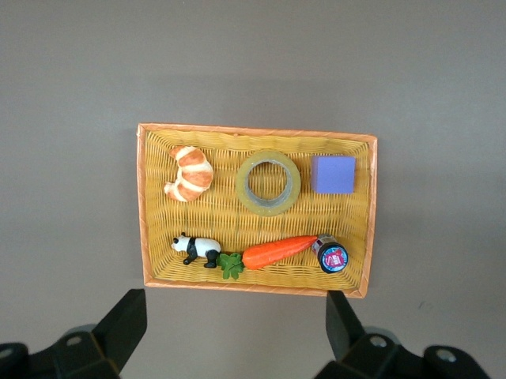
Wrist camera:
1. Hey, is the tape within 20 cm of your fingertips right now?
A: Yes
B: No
B: No
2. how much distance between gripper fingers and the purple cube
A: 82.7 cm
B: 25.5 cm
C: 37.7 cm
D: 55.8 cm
C: 37.7 cm
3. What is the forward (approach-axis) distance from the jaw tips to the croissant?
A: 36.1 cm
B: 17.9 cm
A: 36.1 cm
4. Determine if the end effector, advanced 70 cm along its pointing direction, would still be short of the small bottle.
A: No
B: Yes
A: No
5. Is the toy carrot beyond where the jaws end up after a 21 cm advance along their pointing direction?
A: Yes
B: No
A: Yes
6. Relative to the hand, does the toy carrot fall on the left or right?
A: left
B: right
B: right
